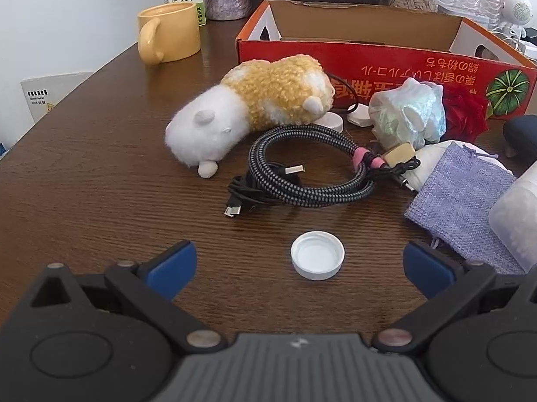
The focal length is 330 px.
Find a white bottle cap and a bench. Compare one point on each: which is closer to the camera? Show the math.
White bottle cap: pixel (317, 255), depth ~ 17.8 cm
Bench: pixel (83, 203), depth ~ 21.4 cm
Compare the depths: 17.8 < 21.4
Answer: white bottle cap
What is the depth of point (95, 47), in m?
0.790
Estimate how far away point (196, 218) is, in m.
0.209
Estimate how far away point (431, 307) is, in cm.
6.8
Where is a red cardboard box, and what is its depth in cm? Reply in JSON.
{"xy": [389, 64], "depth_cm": 28.9}
